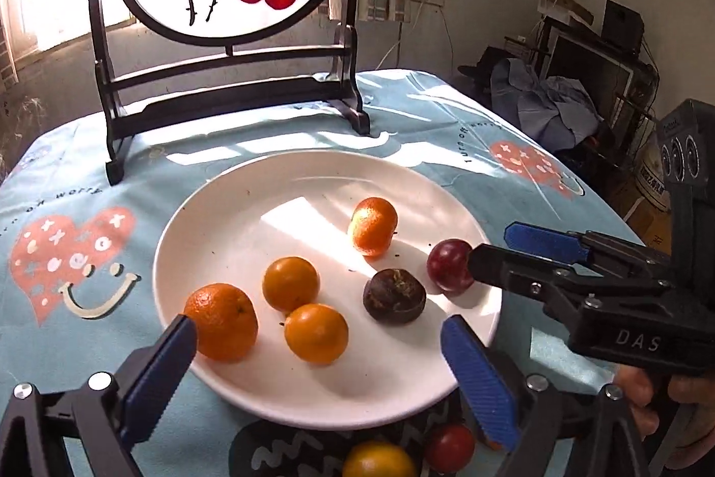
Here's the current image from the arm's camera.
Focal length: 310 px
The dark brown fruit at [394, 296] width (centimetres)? 4.1
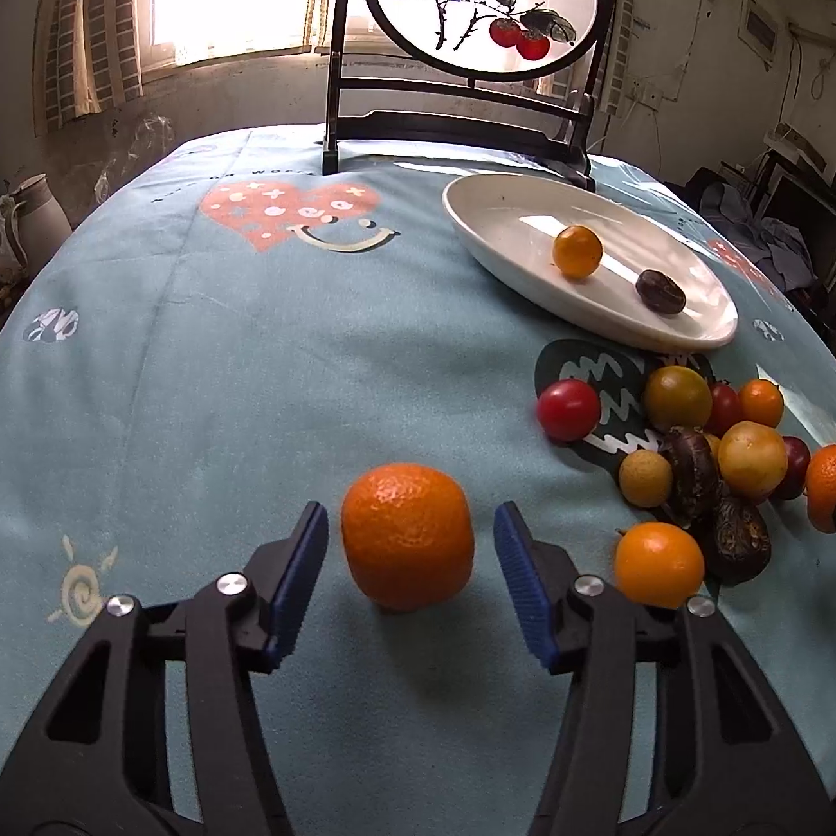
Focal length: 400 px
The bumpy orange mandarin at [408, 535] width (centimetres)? 3.6
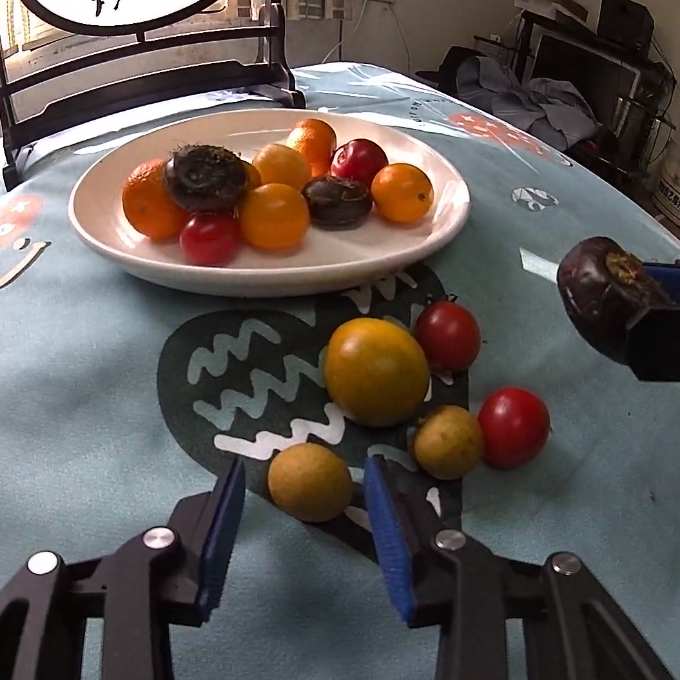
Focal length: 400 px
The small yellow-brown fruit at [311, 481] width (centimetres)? 2.6
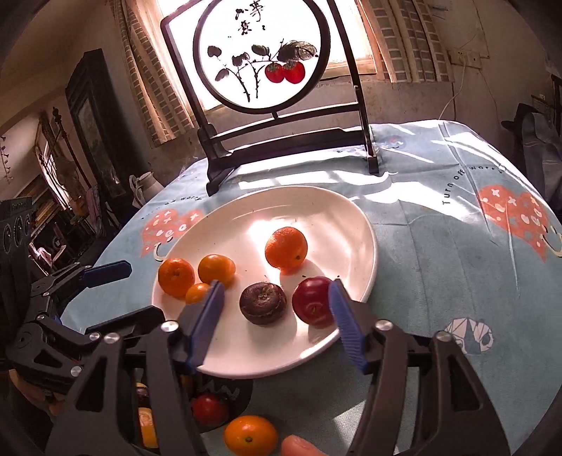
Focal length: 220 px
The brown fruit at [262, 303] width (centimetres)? 4.1
